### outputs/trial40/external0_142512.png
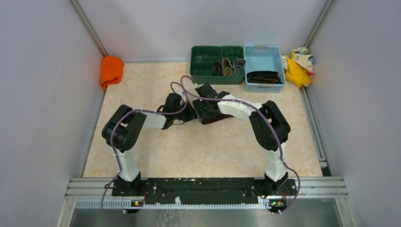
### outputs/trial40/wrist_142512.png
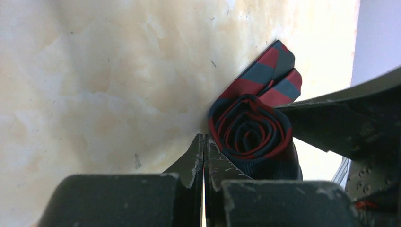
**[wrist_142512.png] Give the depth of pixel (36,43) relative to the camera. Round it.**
8 cm

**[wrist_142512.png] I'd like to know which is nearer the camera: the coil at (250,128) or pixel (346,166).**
The coil at (250,128)

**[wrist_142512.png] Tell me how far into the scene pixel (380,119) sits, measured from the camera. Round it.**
12 cm

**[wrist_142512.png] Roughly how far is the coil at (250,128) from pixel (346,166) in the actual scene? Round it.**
64 cm

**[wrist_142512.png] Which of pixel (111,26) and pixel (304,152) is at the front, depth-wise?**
Pixel (111,26)

